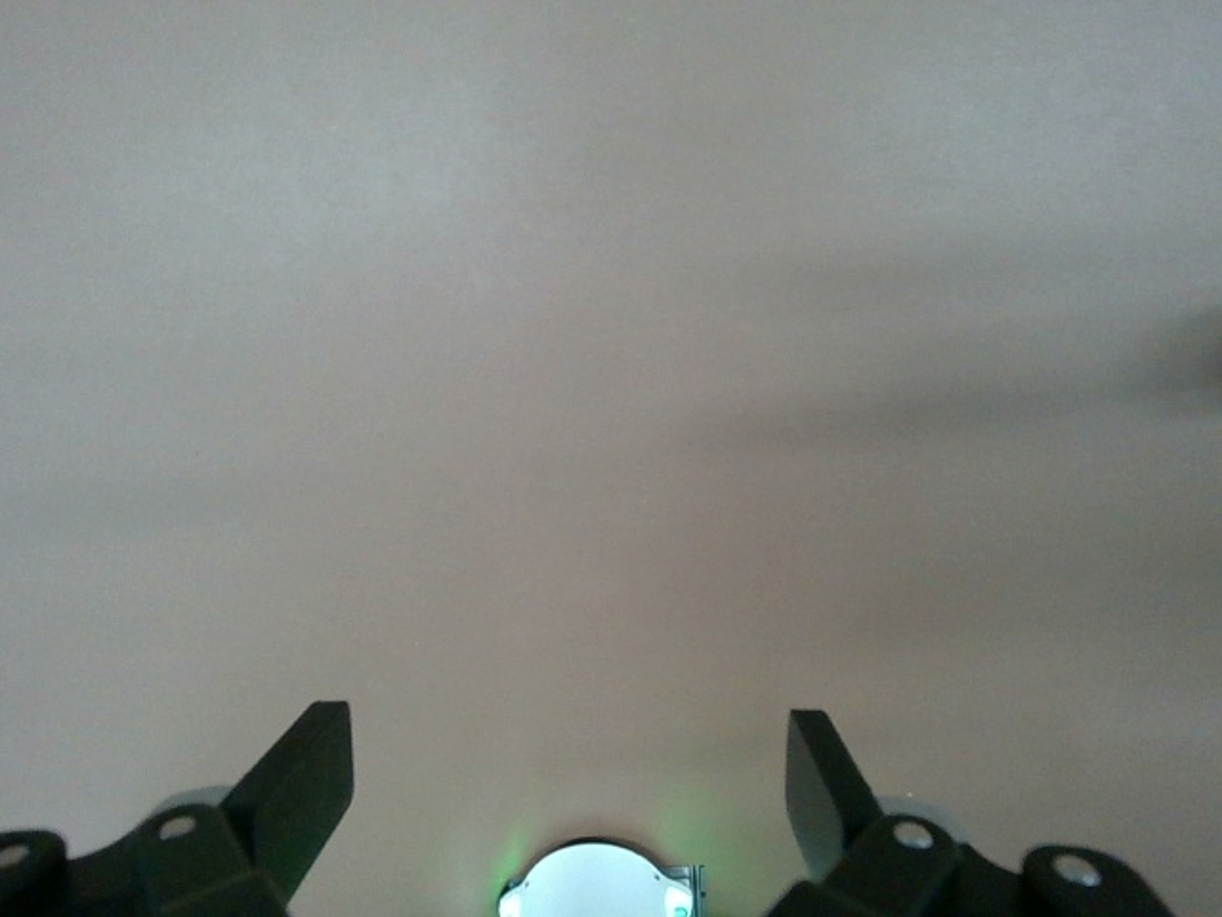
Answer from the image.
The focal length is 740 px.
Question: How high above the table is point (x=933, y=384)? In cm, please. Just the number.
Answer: 0.0

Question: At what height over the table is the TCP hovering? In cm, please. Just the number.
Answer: 42.1

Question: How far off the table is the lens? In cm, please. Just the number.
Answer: 55.7

